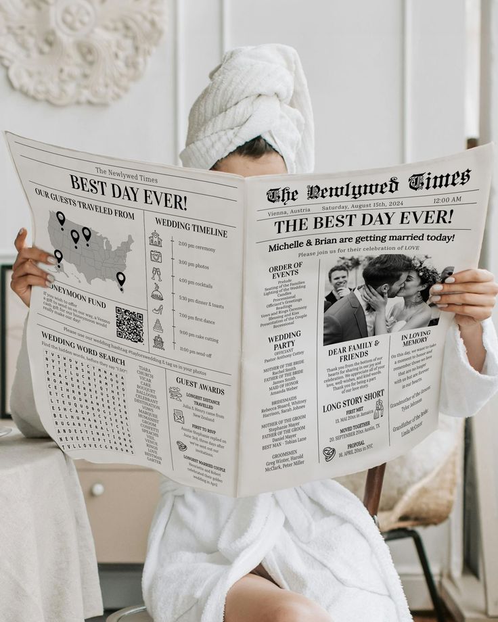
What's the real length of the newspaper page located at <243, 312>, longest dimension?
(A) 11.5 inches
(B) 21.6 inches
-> (B) 21.6 inches
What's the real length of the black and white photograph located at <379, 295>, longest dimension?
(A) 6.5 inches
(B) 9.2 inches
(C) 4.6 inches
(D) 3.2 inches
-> (A) 6.5 inches
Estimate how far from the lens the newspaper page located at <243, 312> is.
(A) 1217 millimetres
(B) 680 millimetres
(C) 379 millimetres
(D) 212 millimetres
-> (A) 1217 millimetres
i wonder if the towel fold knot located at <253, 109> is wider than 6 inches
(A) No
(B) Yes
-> (B) Yes
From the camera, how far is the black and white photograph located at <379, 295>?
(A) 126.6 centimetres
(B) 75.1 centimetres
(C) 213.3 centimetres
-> (A) 126.6 centimetres
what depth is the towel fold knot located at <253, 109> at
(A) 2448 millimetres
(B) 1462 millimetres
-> (B) 1462 millimetres
